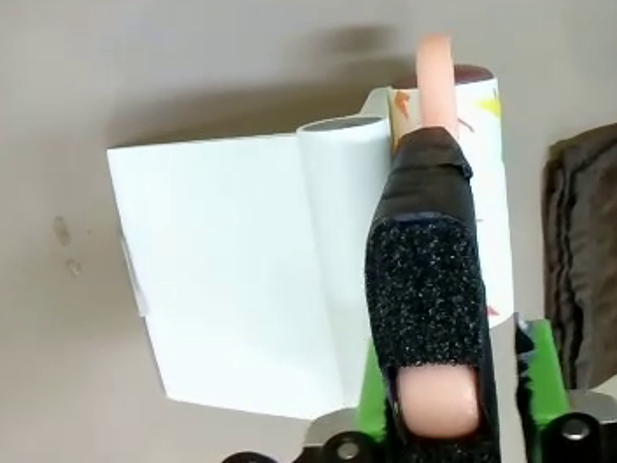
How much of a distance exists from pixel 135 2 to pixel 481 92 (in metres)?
0.131

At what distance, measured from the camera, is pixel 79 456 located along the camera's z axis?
245 millimetres

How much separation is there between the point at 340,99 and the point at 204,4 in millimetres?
71

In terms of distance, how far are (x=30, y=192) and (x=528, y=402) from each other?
0.183 m

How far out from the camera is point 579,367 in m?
0.358

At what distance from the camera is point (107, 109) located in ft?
0.734

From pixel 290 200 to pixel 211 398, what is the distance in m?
0.097

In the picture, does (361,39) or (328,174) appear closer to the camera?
(328,174)

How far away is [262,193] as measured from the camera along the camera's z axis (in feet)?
0.645

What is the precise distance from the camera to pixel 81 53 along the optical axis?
21.5 centimetres

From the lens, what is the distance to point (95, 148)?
225mm

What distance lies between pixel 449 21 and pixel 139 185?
160 millimetres

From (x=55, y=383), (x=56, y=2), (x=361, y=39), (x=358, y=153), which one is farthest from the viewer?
(x=361, y=39)

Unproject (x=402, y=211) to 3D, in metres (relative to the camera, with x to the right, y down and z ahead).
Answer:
(0.016, -0.003, 0.107)

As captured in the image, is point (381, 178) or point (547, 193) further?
point (547, 193)

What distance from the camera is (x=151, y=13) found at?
222 mm

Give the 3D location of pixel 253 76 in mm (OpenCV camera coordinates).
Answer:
(-23, -61, 245)

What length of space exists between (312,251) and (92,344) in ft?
0.348

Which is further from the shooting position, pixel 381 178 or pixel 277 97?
pixel 277 97

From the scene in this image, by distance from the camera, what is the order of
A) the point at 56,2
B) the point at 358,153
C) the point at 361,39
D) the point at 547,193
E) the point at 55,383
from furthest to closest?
the point at 547,193 > the point at 361,39 > the point at 55,383 > the point at 56,2 > the point at 358,153

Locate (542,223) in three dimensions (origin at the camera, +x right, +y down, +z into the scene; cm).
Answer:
(12.9, -0.4, 33.3)

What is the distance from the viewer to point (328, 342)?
0.199 metres

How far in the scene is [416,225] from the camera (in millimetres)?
104
